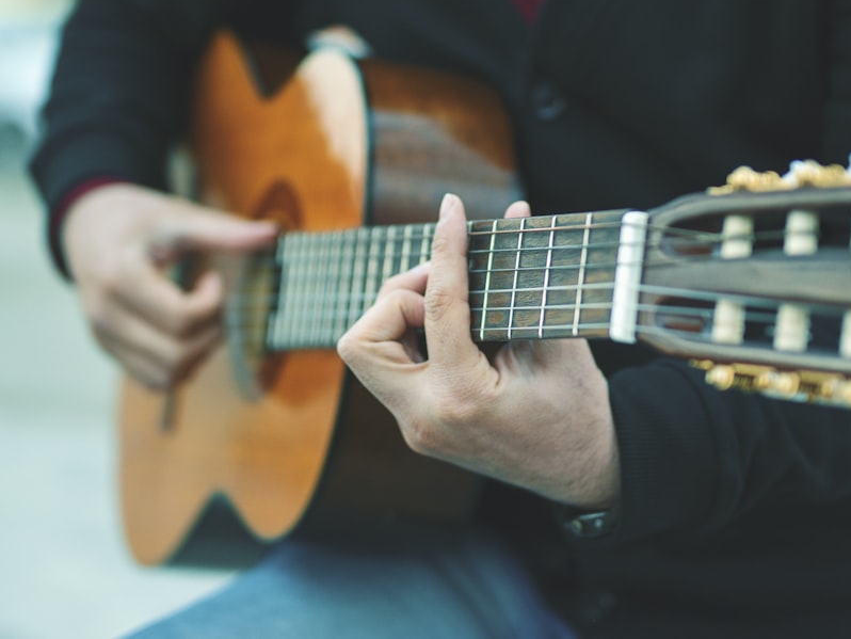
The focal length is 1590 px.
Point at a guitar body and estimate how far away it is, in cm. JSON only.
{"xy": [304, 393], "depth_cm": 98.8}
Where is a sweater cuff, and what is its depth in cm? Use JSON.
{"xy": [662, 450], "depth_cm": 81.2}
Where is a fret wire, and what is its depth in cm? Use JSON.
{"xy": [581, 272], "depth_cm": 72.0}
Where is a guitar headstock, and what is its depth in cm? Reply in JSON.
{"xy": [838, 282], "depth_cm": 64.2}
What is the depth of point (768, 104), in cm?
92.3
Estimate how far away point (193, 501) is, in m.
1.145
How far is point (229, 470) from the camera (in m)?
1.088
